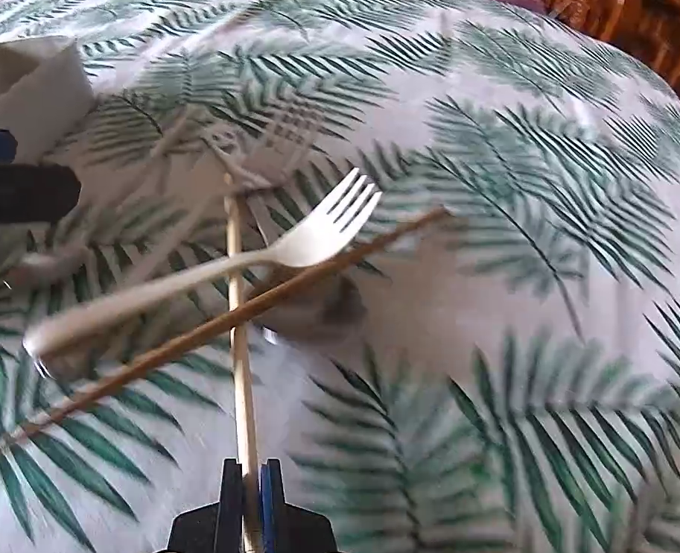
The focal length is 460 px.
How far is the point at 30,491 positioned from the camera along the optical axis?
0.118m

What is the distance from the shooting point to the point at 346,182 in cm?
21.0

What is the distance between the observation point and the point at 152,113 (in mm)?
261

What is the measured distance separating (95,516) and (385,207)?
0.178 metres

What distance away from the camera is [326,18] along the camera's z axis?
38.2cm

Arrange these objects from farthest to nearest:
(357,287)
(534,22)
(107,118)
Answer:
(534,22), (107,118), (357,287)

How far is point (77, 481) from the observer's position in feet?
0.405

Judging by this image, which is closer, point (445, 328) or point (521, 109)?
point (445, 328)

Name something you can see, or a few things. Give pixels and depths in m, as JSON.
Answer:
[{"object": "white fork", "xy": [305, 243], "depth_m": 0.186}, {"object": "pale chopstick", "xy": [243, 381], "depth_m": 0.142}, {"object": "brown chopstick", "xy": [224, 326], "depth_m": 0.160}]

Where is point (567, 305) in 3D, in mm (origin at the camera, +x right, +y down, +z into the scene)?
(105, 9, 193)

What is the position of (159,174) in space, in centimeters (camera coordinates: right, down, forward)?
(-9.1, -5.6, 22.2)

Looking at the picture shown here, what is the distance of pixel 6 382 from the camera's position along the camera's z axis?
0.466 feet

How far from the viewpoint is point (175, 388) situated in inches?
5.89

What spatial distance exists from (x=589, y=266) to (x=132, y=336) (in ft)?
0.707

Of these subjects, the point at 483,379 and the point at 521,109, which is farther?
the point at 521,109

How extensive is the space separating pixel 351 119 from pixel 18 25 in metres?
0.505

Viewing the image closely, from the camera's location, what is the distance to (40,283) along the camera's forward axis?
173mm
